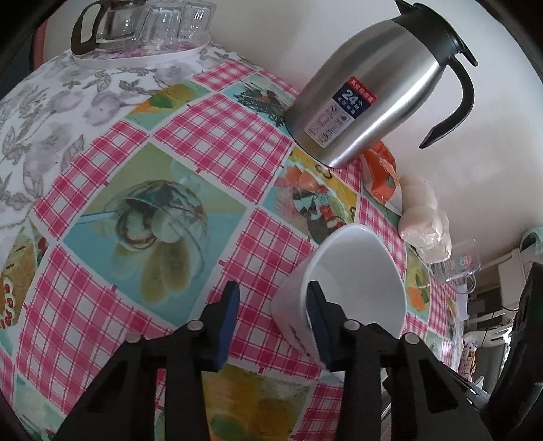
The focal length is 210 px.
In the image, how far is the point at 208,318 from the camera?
8.4 cm

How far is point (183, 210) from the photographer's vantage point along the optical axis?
15.2 cm

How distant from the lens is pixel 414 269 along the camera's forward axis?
11.52 inches

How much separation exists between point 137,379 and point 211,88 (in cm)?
29.6

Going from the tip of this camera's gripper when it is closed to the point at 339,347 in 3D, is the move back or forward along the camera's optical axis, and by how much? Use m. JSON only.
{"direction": "back", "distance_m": 0.061}

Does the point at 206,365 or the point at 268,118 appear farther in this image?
the point at 268,118

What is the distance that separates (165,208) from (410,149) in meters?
0.48

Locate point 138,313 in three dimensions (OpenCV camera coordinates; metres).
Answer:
(-0.088, 0.054, 0.111)

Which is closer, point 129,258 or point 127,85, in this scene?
point 129,258

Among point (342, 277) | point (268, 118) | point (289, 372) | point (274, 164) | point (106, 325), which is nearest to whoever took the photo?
point (106, 325)

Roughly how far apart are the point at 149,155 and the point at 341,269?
0.20 metres

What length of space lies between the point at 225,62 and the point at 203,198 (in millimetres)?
275

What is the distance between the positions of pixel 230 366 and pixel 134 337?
8.8 centimetres

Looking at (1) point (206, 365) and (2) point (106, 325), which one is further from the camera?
(2) point (106, 325)

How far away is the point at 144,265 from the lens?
0.12 metres

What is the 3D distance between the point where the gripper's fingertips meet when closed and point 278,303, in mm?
17

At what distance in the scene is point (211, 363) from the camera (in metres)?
0.06

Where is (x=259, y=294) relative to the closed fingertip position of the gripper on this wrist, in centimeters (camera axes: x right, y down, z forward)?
(-0.8, 1.4, 2.9)

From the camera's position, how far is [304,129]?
0.24m

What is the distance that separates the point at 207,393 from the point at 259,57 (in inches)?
19.82

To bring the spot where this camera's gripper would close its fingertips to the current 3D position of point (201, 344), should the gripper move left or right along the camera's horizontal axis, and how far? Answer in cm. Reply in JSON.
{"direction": "left", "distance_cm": 2.7}

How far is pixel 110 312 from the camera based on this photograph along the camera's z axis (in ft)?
0.33

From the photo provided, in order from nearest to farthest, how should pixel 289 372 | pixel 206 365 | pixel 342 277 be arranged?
pixel 206 365, pixel 289 372, pixel 342 277

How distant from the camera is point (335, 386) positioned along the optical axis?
0.515ft

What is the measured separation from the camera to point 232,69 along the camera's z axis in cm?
25.6

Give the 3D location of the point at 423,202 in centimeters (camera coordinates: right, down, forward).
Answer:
(24.7, -5.0, 26.9)

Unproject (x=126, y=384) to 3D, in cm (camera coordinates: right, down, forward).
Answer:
(-4.6, 4.8, 4.1)
